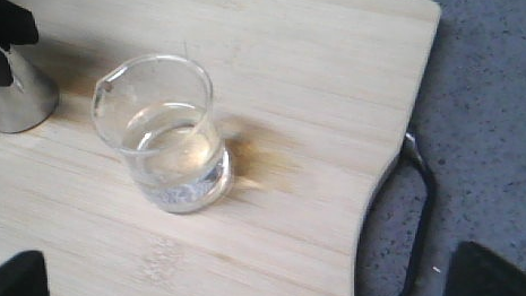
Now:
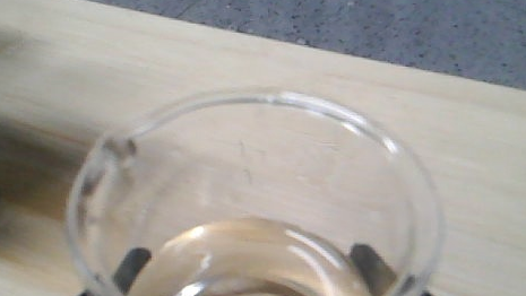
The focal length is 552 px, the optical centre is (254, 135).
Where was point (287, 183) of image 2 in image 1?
[210, 65]
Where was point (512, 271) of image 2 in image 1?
[313, 103]
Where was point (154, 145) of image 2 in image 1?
[135, 48]
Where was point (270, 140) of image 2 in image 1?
[201, 38]
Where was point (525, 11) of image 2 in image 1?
out of view
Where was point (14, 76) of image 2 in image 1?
[44, 6]
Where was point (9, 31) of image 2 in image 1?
out of view
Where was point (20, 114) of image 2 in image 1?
[55, 34]
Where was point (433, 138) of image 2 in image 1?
[292, 28]
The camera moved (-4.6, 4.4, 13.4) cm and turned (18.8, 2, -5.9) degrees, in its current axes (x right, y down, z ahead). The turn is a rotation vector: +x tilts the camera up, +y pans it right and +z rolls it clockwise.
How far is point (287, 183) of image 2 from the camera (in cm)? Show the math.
Match in image 1: (210, 65)
Lens distortion: small
With the camera's turn undone = (210, 65) rotated by (-18.8, -2, 5.9) degrees = (188, 242)
Parallax in x = 188 - 287 = -99 px
Pixels from centre = 188 - 254 = -66 px
Depth = (focal length * move right - pixels from centre * move ahead) / parallax = (552 * (-4.6) - (-66) * 13.4) / (-99) = (-2539.2 - (-884.4)) / (-99) = -1654.8 / (-99) = 16.7 cm
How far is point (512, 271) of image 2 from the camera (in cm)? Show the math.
Match in image 1: (313, 103)
Lens distortion: small
With the camera's turn undone = (313, 103) rotated by (-18.8, -2, 5.9) degrees = (289, 293)
Parallax in x = 289 - 512 = -223 px
Pixels from centre = 289 - 254 = 35 px
Depth = (focal length * move right - pixels from centre * move ahead) / parallax = (552 * (-4.6) - 35 * 13.4) / (-223) = (-2539.2 - 469) / (-223) = -3008.2 / (-223) = 13.5 cm
